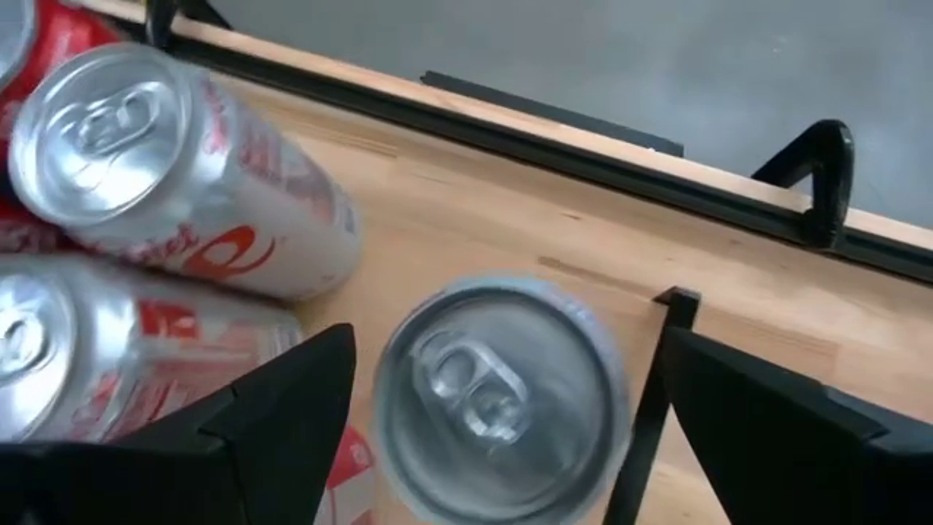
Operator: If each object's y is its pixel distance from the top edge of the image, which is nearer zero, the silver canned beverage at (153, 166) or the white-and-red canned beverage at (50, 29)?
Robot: The white-and-red canned beverage
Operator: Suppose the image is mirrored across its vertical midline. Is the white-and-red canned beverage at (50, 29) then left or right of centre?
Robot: Right
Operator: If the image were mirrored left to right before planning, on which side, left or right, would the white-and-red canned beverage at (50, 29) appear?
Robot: Right
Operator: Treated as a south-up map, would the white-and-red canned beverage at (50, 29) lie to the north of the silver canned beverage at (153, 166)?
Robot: No
